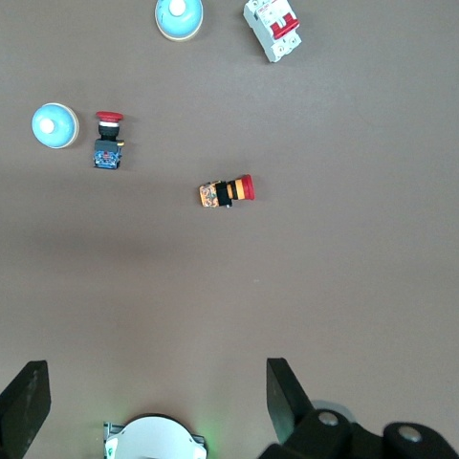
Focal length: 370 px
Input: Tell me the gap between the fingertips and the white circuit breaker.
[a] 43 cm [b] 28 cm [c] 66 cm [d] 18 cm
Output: a
